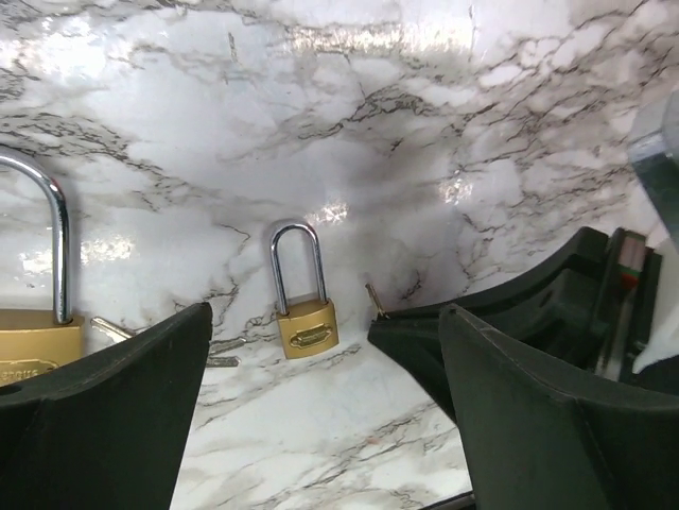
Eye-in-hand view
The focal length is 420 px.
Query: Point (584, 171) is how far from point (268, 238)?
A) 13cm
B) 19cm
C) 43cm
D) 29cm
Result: B)
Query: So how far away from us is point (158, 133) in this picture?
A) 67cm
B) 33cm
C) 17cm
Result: C)
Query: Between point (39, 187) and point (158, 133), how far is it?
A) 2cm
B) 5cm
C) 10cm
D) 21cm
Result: B)
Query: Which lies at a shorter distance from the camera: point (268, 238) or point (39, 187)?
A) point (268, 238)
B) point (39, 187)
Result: B)
